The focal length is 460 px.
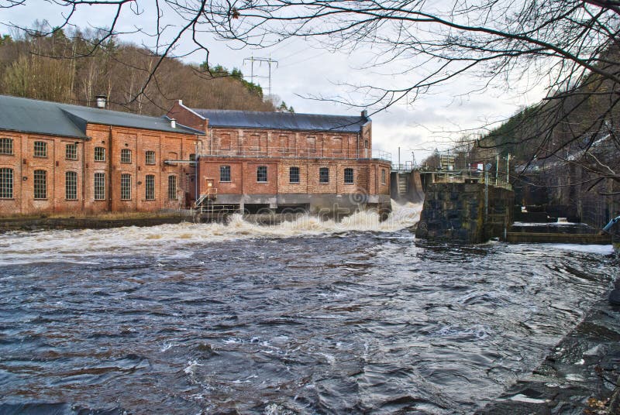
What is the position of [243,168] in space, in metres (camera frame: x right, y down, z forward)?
(-5.29, -3.13, 36.72)

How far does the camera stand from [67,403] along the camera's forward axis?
15.3 ft

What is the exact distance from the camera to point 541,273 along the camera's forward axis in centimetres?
1223

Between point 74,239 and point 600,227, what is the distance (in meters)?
24.9

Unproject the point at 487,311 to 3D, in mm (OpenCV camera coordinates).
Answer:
(3166, 1864, 8219)

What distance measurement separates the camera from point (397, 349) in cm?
623

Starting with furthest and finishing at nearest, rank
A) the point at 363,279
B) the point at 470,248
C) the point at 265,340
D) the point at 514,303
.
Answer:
the point at 470,248
the point at 363,279
the point at 514,303
the point at 265,340

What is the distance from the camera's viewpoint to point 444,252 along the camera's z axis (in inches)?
669

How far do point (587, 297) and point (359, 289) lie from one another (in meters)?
4.56

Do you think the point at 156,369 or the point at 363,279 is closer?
the point at 156,369

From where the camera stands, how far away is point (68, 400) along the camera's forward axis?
473 centimetres

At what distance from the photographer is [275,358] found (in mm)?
5914

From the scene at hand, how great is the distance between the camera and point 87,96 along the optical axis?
137 feet

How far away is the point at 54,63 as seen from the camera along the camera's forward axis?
41656 mm

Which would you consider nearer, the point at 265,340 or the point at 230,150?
the point at 265,340

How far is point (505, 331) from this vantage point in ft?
22.7

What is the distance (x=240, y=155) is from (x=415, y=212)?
15363 mm

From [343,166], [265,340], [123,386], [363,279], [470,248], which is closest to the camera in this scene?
[123,386]

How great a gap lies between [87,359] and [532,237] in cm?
1843

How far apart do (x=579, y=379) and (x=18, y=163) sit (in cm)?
3073

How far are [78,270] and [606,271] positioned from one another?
47.9 ft

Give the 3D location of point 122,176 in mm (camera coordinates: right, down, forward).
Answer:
(-13195, -2213, 32406)

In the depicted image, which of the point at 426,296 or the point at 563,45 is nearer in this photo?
the point at 563,45
